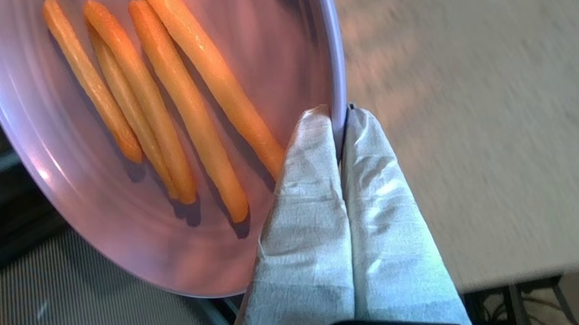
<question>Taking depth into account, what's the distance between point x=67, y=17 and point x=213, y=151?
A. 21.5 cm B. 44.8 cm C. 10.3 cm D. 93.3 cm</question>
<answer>C</answer>
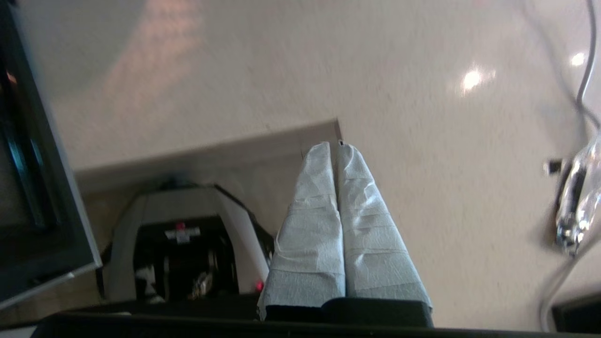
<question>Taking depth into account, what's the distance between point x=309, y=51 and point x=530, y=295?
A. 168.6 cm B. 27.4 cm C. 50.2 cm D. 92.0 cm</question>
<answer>C</answer>
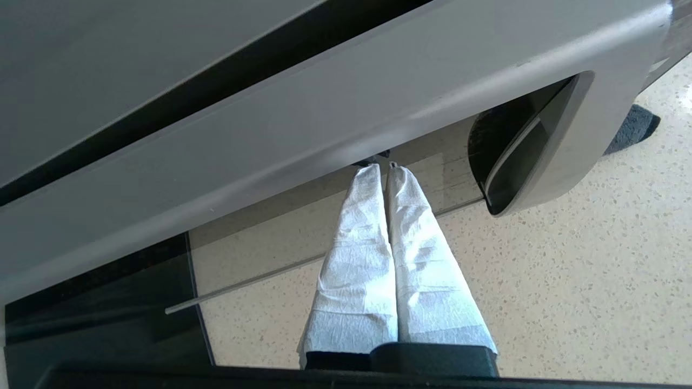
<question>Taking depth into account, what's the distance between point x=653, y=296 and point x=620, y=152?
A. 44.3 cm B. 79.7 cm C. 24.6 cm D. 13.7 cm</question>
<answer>D</answer>
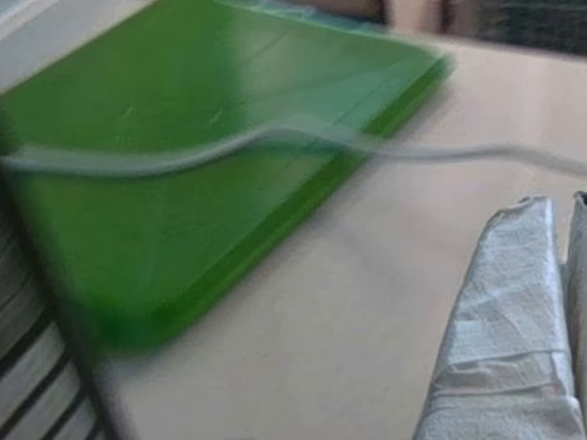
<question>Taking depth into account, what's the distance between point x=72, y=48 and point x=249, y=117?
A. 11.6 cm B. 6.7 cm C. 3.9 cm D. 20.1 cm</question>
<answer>D</answer>
